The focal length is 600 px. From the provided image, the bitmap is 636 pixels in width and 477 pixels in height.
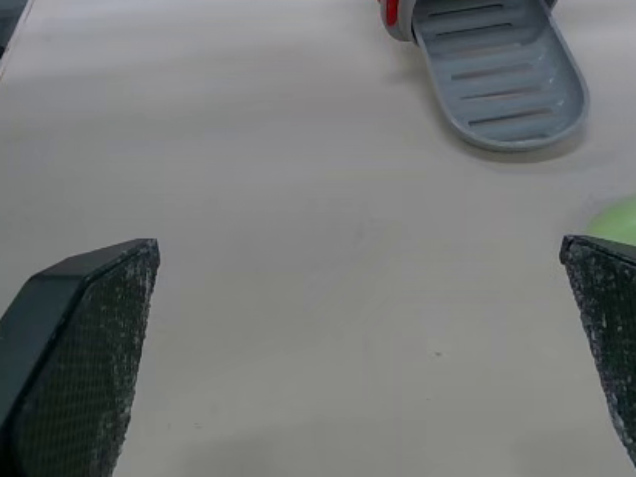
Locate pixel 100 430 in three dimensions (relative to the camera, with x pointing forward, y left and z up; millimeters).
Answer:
(77, 28, -25)

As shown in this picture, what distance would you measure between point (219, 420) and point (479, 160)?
0.428ft

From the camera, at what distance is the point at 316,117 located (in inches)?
9.20

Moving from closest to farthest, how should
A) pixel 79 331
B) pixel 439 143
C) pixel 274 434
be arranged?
pixel 79 331 < pixel 274 434 < pixel 439 143

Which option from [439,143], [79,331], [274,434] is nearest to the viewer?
[79,331]

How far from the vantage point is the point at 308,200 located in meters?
0.201

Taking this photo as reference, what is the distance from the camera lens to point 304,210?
19.8 cm

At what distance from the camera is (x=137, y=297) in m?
0.095

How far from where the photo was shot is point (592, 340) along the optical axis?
10.7 centimetres

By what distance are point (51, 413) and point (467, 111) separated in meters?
0.192

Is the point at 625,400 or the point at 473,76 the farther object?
the point at 473,76

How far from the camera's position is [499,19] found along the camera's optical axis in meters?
0.242

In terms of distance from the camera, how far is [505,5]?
0.243m

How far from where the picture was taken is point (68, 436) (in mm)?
67

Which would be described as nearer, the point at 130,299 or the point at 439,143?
the point at 130,299

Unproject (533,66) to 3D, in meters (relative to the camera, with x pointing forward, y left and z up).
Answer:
(0.232, -0.084, 0.067)

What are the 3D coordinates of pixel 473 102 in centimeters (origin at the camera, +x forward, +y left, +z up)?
(22.5, -5.9, 5.2)

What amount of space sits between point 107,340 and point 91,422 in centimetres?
1.1

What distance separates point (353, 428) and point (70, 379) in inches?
3.33

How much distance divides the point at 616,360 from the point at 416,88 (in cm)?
17.3

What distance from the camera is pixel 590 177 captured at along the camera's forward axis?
0.203 meters
